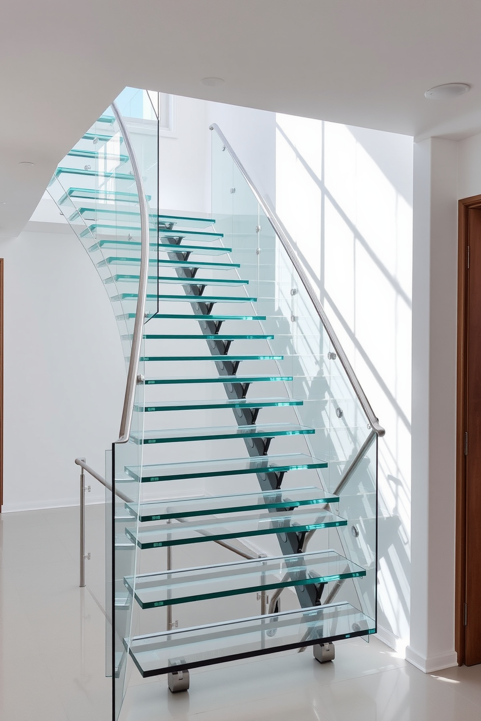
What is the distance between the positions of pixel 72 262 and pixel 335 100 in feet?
17.2

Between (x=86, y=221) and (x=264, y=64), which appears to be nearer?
(x=264, y=64)

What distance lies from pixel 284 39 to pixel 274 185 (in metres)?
3.57

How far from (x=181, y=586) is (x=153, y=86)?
2547mm

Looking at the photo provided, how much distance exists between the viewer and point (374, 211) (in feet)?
14.7

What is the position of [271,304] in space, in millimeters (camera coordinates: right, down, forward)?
(253, -458, 5367)

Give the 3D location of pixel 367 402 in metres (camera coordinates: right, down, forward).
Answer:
(0.76, 0.25, 3.93)

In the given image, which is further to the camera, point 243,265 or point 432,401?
point 243,265

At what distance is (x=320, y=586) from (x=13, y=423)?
4.81m

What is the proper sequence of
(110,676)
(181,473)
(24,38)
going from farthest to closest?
1. (181,473)
2. (110,676)
3. (24,38)

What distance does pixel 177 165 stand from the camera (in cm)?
868

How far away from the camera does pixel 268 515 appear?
4133 millimetres

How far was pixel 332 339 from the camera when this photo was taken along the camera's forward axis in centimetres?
430

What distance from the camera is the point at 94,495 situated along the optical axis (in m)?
8.11

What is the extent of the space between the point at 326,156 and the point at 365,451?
244 centimetres

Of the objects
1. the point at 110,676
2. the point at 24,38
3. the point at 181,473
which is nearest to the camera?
the point at 24,38

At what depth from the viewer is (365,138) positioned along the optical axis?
180 inches

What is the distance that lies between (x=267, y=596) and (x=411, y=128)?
3.12 metres

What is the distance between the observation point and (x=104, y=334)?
812 centimetres

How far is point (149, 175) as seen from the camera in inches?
175

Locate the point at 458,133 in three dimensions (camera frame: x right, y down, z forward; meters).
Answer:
(1.24, -1.29, 3.76)

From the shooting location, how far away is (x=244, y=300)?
5473 millimetres
